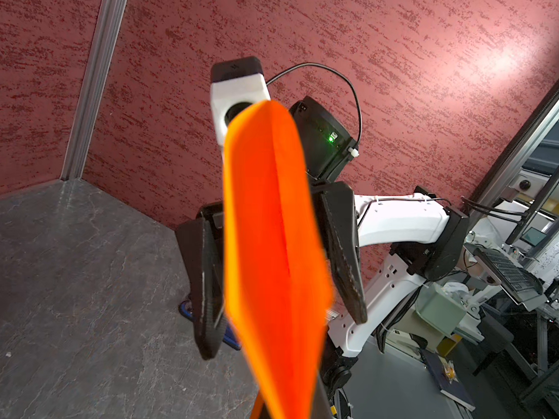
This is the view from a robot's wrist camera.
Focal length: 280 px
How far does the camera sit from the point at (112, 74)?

Its depth is about 75.2 cm.

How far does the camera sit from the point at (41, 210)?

Its depth is about 66.3 cm.

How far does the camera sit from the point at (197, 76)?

Its depth is about 72.8 cm.

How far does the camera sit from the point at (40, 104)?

Its depth is about 65.6 cm.

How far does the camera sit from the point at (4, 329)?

Its depth is about 43.6 cm.

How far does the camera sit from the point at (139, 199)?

Its depth is about 85.0 cm.

